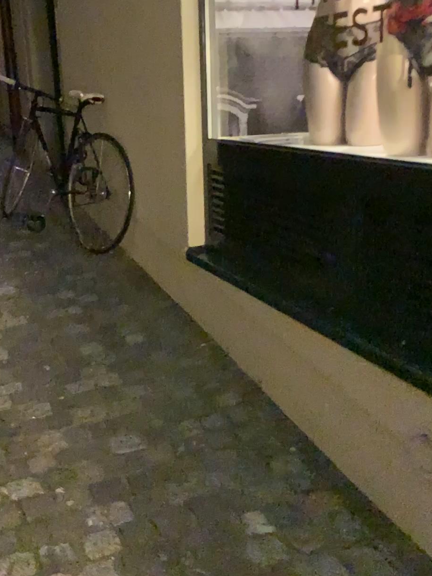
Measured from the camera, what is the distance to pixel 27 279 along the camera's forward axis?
377 centimetres

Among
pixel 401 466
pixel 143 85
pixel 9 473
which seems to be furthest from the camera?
pixel 143 85

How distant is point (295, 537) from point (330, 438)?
38 cm

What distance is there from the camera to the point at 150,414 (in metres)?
2.53

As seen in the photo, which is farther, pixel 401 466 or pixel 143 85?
pixel 143 85

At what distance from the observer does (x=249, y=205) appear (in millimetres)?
2748

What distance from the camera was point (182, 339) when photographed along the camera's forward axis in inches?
120

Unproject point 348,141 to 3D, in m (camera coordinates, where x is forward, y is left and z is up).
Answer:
(2.65, -0.47, 0.52)

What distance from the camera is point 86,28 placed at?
14.2ft

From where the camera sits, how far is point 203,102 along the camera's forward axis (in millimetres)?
2990

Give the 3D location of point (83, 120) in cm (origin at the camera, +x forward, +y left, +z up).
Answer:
(445, 80, 101)

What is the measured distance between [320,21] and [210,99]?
0.61 metres

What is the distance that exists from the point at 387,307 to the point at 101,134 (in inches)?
106

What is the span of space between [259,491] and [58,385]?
936mm

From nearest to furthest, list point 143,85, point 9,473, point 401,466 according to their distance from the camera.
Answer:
point 401,466, point 9,473, point 143,85

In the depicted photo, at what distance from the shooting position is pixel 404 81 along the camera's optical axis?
2.21 m

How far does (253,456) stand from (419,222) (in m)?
0.89

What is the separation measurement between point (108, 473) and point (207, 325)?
3.24 ft

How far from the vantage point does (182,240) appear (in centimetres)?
330

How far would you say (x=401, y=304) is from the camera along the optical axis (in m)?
1.94

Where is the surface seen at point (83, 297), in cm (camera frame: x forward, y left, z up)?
(354, 63, -4)
